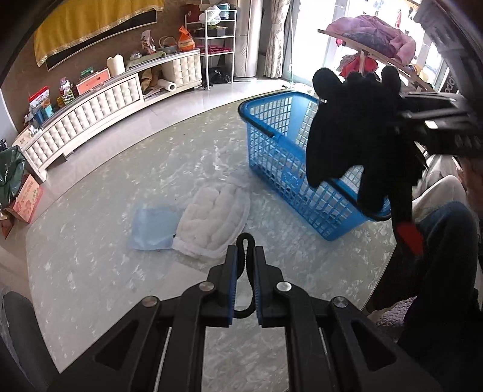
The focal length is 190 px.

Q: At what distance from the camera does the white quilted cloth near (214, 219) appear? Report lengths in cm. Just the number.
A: 26
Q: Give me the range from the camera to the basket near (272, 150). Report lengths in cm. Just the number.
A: 26
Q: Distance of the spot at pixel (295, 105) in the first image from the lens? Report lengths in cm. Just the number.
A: 33
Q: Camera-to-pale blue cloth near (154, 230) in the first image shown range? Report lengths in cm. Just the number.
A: 27
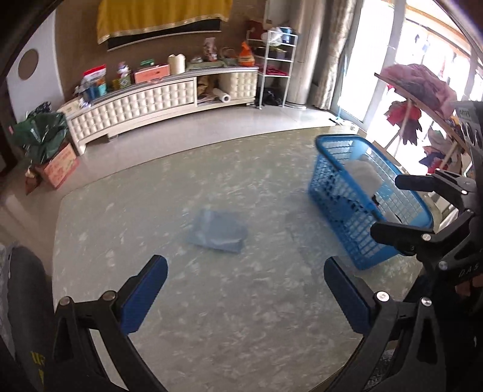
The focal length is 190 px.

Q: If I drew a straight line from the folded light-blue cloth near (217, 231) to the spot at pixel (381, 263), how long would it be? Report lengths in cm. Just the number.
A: 34
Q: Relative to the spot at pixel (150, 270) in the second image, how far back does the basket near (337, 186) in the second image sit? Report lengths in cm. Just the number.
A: 21
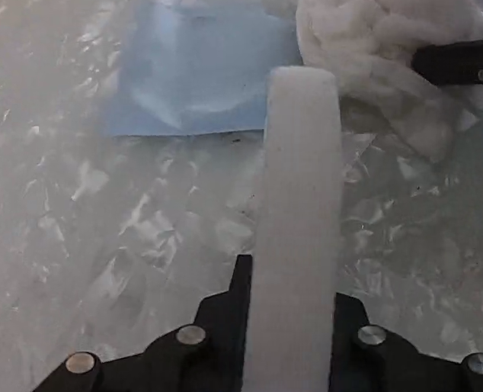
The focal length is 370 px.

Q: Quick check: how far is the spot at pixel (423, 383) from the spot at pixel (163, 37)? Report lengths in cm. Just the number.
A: 16
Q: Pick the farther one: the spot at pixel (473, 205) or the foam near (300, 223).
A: spot at pixel (473, 205)
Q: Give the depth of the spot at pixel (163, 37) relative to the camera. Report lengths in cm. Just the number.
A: 16
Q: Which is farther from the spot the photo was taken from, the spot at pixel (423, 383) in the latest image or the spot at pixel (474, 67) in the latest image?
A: spot at pixel (474, 67) in the latest image
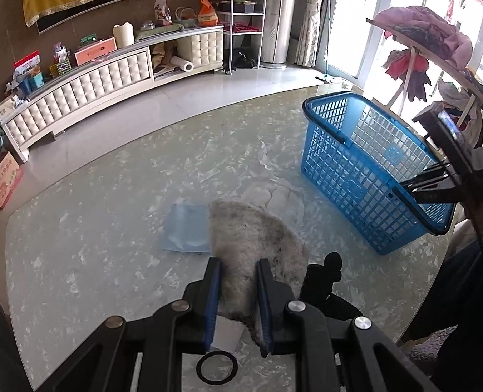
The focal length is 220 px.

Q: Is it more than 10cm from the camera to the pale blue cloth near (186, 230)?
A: yes
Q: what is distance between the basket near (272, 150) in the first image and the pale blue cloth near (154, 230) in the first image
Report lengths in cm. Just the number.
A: 22
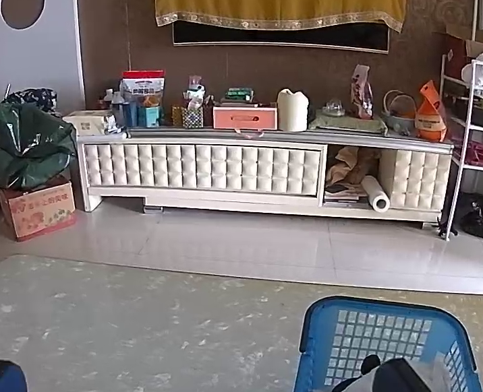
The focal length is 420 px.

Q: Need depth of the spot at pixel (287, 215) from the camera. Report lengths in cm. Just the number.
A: 189
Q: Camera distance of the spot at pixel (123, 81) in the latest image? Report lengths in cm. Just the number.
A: 172
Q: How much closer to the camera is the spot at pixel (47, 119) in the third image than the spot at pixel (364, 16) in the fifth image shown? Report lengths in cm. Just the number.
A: 156
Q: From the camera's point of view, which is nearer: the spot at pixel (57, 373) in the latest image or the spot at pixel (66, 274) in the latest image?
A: spot at pixel (57, 373) in the latest image
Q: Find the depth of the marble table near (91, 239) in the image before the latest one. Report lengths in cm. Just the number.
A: 28
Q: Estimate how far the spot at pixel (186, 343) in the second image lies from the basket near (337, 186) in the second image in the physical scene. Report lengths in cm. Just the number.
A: 35
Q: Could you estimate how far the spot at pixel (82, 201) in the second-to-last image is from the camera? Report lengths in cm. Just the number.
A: 32
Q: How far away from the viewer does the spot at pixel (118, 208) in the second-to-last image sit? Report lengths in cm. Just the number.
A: 32
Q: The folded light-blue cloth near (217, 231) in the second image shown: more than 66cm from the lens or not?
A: no
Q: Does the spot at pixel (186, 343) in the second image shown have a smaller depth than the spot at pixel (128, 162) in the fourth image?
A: yes
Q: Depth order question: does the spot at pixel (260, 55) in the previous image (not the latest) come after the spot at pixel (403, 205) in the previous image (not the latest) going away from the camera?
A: yes
